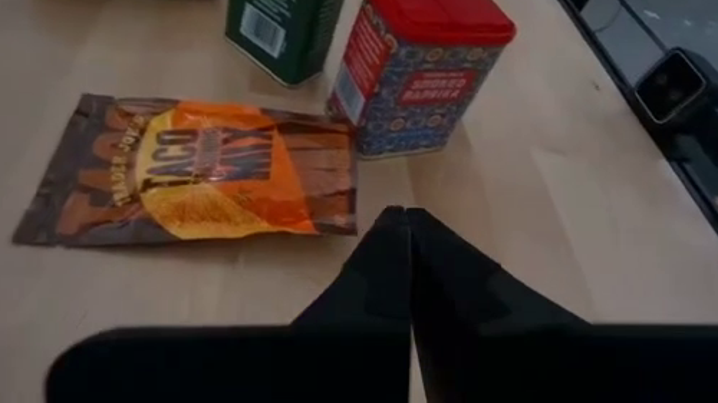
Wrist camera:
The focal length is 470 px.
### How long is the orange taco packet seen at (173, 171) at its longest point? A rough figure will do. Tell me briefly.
About 123 mm, I think.

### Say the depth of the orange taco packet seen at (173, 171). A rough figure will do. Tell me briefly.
It's roughly 192 mm from the lens.

